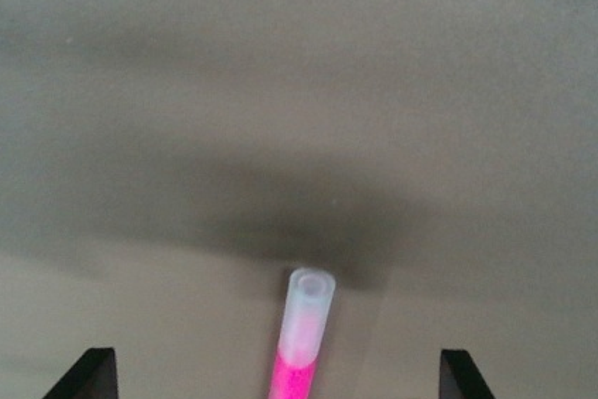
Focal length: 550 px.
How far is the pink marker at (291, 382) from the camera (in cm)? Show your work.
Real size: about 1.6 cm
Edges: (271, 378), (311, 387)
Apparent size = sqrt((311 - 271)^2 + (387 - 378)^2) = 41 px
Depth = focal length * real size / apparent size = 550 * 1.6 / 41 = 21.5 cm
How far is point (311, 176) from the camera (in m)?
0.166
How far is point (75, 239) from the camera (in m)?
0.188
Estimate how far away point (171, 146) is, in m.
0.164
